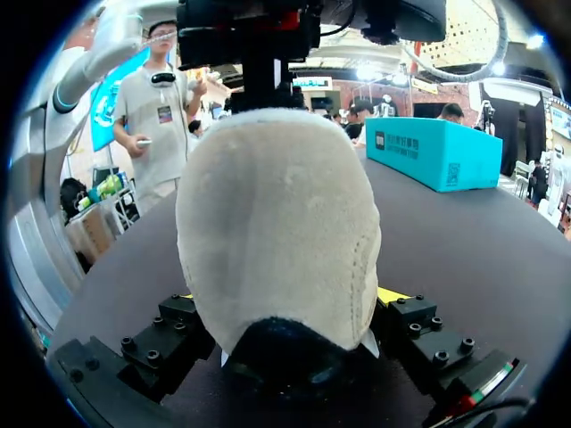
Which of these two is further from the camera: pixel (x=393, y=72), pixel (x=372, y=157)?
Answer: Pixel (x=393, y=72)
How much more remote from the camera is pixel (x=389, y=300) than pixel (x=190, y=203)?
Answer: Roughly 3.4 cm
Which has the lower depth value, pixel (x=455, y=266) or pixel (x=334, y=195)?
Answer: Pixel (x=334, y=195)
